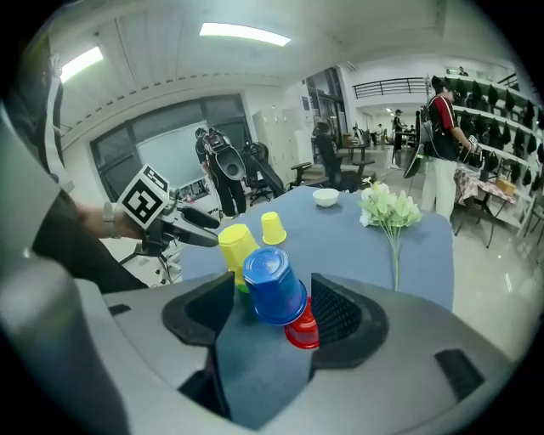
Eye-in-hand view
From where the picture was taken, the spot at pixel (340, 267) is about 24.9 cm away.
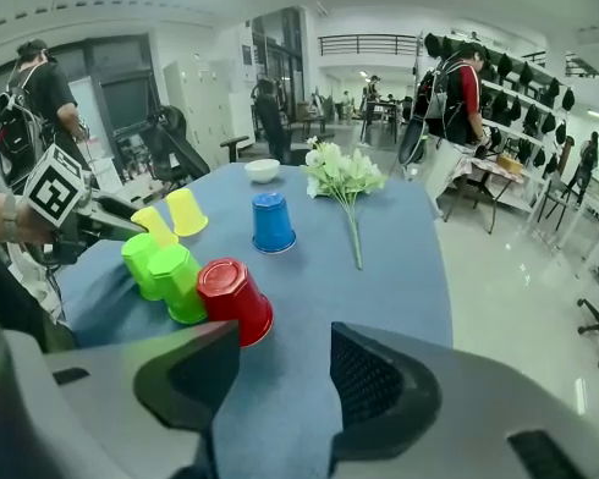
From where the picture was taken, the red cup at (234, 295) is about 14.4 cm away.
